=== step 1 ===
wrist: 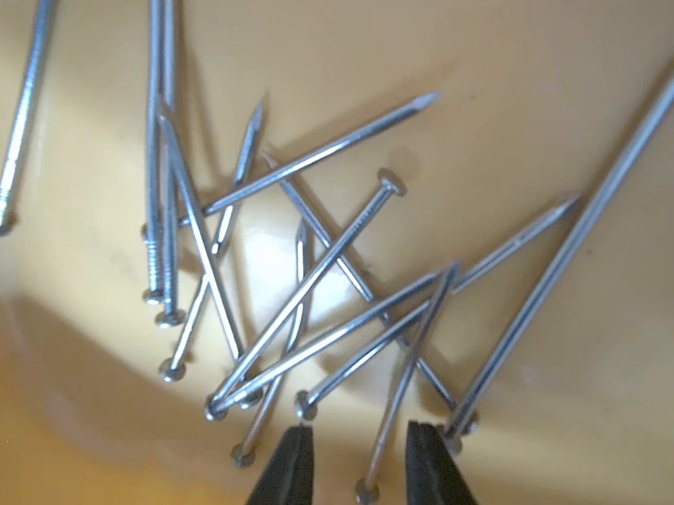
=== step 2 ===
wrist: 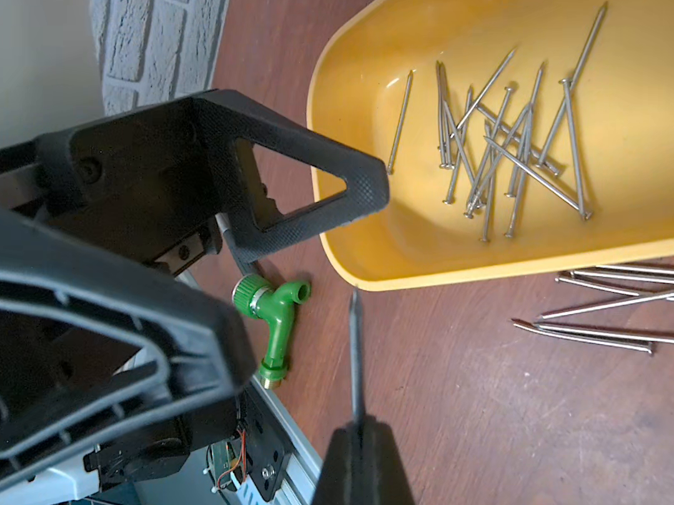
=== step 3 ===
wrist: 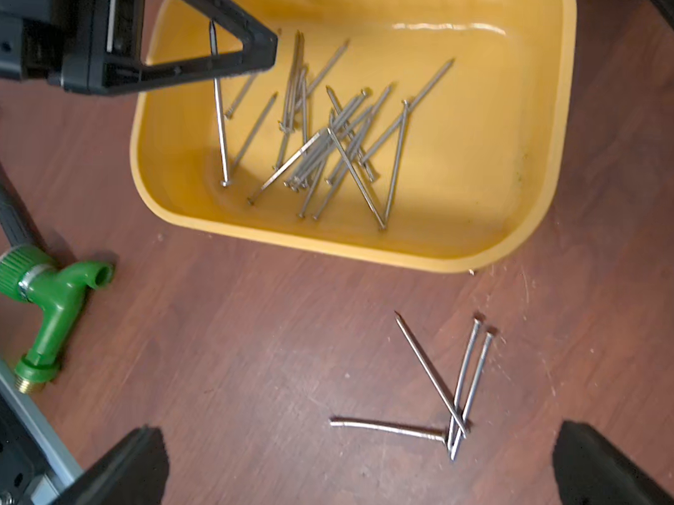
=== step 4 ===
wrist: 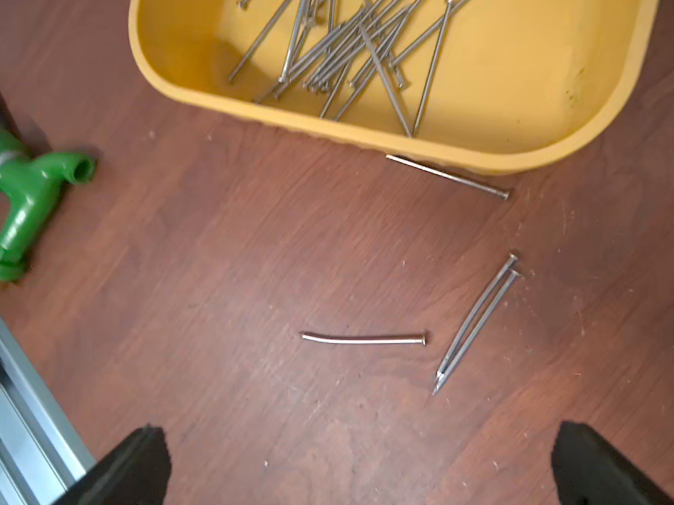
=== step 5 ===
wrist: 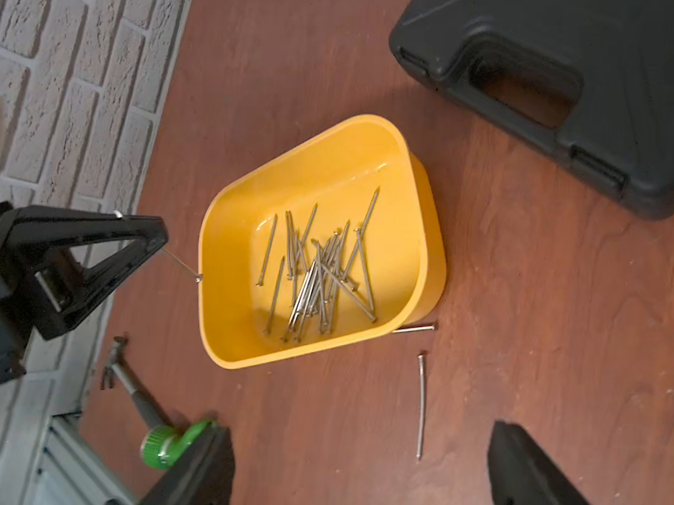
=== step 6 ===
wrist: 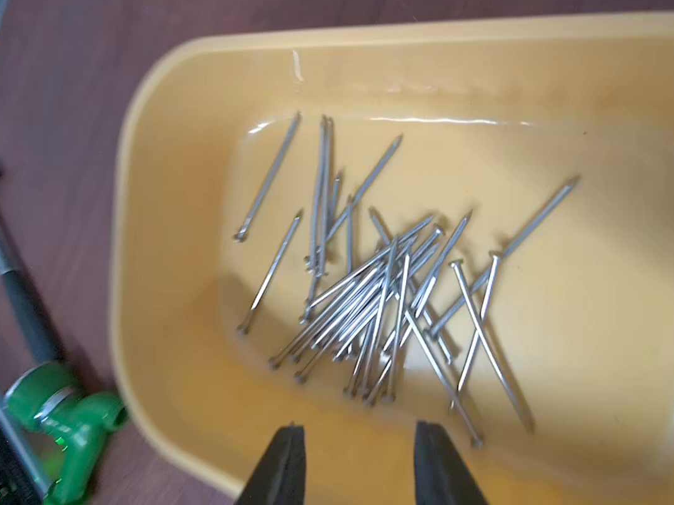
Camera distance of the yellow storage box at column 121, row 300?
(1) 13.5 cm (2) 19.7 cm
2
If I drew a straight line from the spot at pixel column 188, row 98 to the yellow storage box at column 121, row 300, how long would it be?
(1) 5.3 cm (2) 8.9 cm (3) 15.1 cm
2
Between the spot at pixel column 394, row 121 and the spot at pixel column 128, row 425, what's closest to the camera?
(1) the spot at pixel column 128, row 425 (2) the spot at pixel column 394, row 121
2
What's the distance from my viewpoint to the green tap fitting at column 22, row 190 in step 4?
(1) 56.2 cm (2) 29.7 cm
2
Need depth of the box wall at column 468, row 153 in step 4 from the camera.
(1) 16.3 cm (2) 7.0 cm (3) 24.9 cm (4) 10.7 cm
1
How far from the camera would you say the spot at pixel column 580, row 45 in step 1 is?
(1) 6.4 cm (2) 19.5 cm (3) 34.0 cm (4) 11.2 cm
1
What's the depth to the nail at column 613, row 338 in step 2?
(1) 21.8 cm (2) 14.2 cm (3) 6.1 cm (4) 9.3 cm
1
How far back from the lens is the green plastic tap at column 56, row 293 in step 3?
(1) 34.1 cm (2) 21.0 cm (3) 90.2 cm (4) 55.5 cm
1
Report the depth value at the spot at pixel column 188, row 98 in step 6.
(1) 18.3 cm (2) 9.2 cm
1
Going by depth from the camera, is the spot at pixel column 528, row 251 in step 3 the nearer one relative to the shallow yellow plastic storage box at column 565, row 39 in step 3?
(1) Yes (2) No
2
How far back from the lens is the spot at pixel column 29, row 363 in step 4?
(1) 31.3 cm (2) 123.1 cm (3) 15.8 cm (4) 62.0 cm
1
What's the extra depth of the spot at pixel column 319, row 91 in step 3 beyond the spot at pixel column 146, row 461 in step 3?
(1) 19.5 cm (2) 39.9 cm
1
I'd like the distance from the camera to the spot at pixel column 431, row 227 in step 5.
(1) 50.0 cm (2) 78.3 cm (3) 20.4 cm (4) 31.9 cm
4
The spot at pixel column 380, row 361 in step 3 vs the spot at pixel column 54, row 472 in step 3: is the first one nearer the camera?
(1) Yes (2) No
1
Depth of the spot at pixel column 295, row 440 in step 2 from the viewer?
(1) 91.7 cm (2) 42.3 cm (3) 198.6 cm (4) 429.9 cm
2
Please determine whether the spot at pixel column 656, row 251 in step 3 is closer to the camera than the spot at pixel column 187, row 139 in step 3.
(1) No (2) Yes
2
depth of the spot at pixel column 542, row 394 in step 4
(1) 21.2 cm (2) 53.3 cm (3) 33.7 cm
1
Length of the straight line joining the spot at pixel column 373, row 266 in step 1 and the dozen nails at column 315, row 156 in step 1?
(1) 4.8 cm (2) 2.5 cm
2
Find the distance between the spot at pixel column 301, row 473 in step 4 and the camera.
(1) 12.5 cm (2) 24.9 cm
2
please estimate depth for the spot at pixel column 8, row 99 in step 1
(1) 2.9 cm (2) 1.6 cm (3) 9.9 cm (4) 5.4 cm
3
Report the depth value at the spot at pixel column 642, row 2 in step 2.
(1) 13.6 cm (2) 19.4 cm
2
